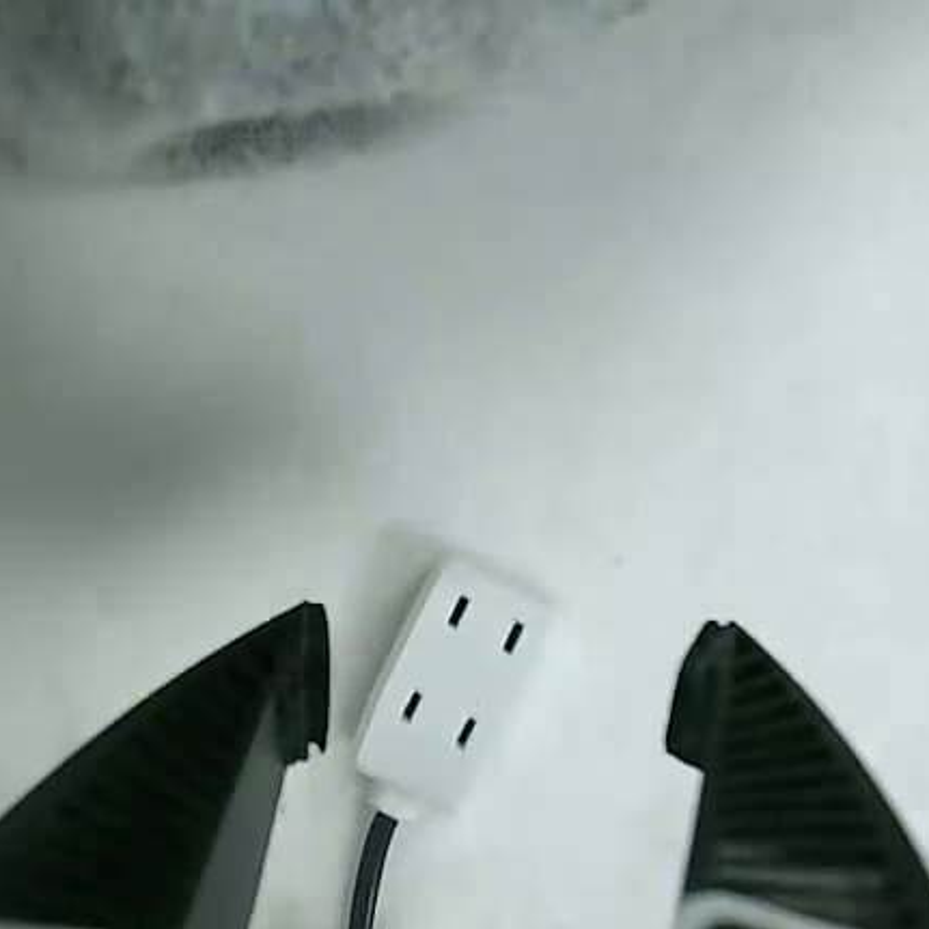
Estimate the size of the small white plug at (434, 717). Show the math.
Physical size ≈ 6.1 cm
Edges: (389, 813), (502, 577)
Size in the image = sqrt((502 - 389)^2 + (813 - 577)^2) = 262 px
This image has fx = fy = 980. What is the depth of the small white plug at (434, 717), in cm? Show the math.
Distance from the camera = focal length * physical size / size in the image = 980 * 6.1 / 262 = 22.8 cm
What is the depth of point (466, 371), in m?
0.24
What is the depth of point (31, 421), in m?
0.26
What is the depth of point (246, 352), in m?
0.25
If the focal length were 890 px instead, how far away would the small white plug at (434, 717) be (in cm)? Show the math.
Distance from the camera = focal length * physical size / size in the image = 890 * 6.1 / 262 = 20.7 cm
